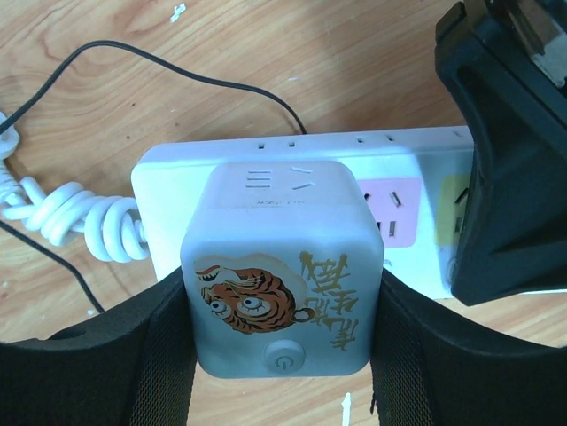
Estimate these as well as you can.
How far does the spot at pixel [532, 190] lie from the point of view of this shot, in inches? 4.9 inches
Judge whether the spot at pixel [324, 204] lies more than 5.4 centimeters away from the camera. yes
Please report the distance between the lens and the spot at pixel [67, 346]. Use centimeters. 6.2 centimeters
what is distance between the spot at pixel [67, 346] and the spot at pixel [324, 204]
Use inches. 2.8 inches
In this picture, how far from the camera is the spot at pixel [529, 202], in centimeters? 12.8 centimeters
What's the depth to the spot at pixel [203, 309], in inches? 4.2 inches
